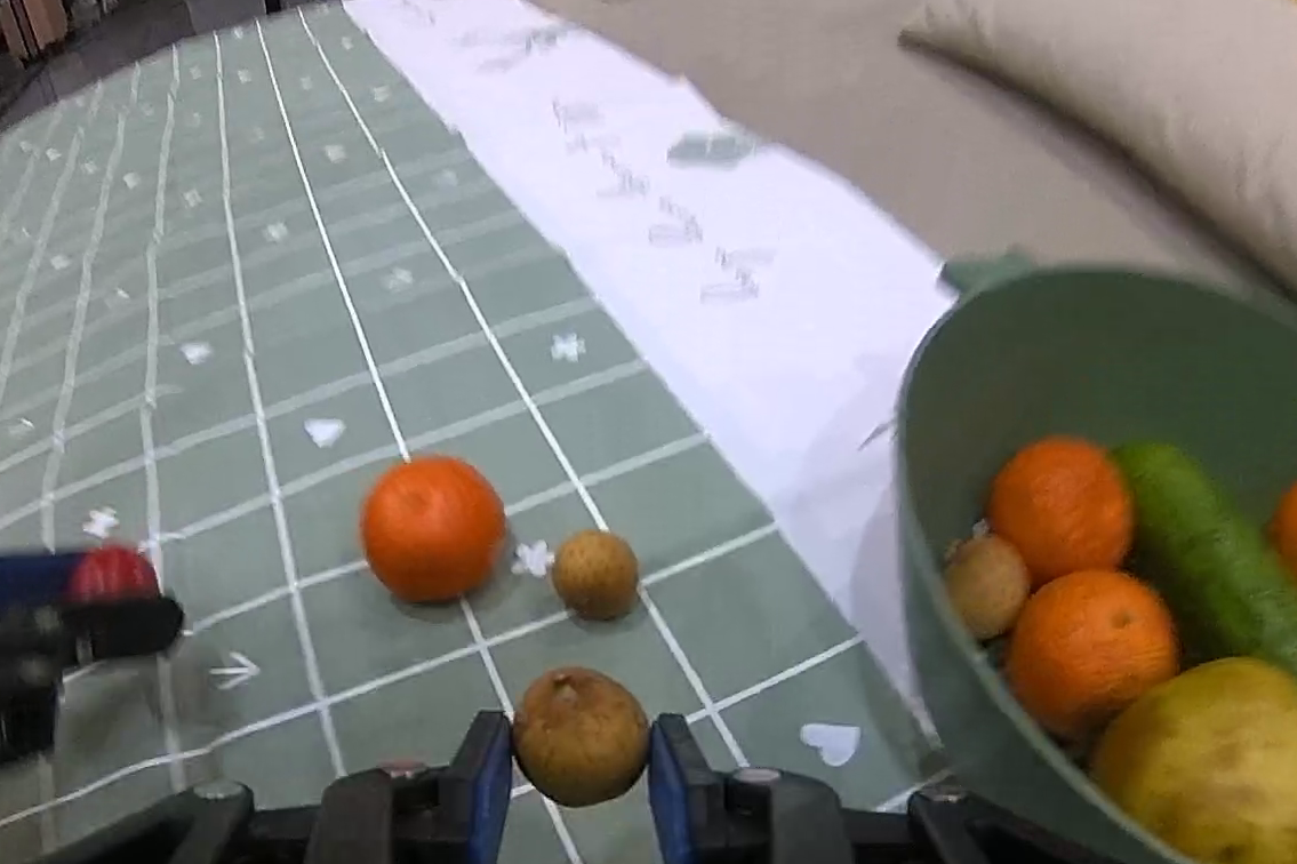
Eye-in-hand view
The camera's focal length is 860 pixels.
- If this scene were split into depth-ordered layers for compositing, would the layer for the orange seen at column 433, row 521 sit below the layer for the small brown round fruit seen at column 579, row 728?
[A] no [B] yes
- [B]
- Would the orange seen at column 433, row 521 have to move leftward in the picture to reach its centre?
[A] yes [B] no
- [B]
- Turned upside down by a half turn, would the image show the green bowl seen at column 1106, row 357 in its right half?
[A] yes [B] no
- [B]
